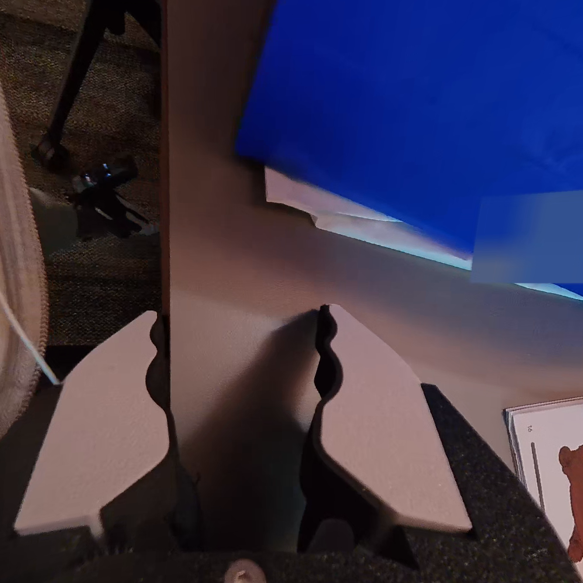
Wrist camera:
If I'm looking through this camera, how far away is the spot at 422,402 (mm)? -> 86 millimeters.
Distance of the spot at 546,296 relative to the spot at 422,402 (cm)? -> 16.4 centimeters.
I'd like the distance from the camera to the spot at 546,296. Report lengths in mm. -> 211 millimeters.
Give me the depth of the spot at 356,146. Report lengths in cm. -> 13.1 centimeters.
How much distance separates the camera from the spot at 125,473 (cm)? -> 6.0 centimeters.
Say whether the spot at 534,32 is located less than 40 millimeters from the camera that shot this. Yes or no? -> No.
